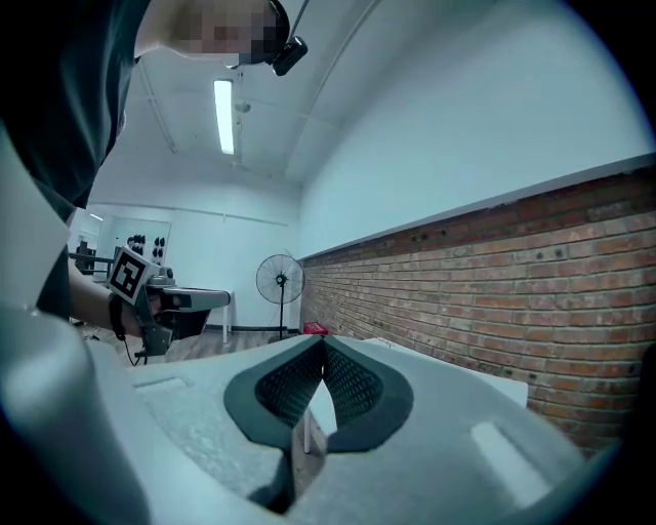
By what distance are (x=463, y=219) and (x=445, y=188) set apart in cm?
19.1

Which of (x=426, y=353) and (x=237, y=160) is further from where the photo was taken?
(x=237, y=160)

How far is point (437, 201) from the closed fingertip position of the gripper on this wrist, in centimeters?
82.0

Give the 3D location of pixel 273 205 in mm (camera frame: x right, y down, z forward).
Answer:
(-1085, -1108, 2899)

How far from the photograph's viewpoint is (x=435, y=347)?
0.671 m

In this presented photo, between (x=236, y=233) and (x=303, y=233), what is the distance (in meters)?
1.279

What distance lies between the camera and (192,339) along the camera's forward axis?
1.741 meters

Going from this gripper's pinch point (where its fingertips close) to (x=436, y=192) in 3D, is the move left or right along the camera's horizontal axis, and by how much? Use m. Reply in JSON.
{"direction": "right", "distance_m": 0.538}

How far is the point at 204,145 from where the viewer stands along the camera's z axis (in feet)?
6.479

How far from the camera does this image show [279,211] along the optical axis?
2.946 m

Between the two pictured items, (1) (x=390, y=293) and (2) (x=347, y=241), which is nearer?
(1) (x=390, y=293)

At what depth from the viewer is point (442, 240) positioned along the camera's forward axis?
2.381 ft

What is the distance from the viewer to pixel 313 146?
6.751 ft

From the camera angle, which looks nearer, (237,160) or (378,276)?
(378,276)

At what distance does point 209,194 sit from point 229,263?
1.390 metres

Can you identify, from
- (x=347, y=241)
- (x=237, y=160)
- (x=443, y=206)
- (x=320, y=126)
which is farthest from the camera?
(x=237, y=160)

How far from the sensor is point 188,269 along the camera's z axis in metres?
2.208

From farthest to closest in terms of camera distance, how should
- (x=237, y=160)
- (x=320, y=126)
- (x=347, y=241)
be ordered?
1. (x=237, y=160)
2. (x=320, y=126)
3. (x=347, y=241)

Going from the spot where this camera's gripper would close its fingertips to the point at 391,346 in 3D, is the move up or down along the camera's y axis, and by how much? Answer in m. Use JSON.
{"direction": "down", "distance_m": 0.417}

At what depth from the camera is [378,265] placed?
3.851 feet

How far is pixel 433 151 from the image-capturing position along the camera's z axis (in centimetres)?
62.2

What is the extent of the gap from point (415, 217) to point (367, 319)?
2.821 ft

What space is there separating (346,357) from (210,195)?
347.2 cm

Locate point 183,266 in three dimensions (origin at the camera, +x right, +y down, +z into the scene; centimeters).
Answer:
(-255.7, 8.9, 217.7)

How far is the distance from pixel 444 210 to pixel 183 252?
3492mm

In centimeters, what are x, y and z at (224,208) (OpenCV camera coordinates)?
(-192.5, -98.5, 251.9)

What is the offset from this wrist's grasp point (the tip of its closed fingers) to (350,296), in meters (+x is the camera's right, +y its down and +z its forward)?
(0.226, 0.296, 1.371)
